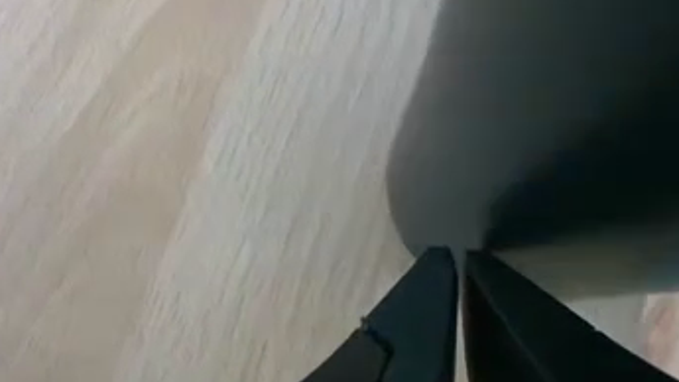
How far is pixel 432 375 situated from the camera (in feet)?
0.21

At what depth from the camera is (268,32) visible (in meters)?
0.17

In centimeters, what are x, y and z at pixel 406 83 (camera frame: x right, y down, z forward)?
(1.8, -2.8, 16.6)

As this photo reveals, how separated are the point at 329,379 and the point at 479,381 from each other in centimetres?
3.3

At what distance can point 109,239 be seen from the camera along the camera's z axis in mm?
153

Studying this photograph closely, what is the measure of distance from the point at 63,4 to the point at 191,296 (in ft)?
0.25

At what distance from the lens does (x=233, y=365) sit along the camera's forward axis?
15.0 centimetres

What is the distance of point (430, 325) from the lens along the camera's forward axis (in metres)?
0.07

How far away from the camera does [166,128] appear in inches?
6.22

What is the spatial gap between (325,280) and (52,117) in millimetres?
75

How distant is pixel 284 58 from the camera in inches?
6.47

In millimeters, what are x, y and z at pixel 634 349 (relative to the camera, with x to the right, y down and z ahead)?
(148, 79, 309)

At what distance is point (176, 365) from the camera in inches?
5.89

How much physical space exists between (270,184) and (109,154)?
0.04 m

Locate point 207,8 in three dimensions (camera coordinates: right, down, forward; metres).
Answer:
(-0.033, -0.047, 0.164)

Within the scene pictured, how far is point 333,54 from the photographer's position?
166mm
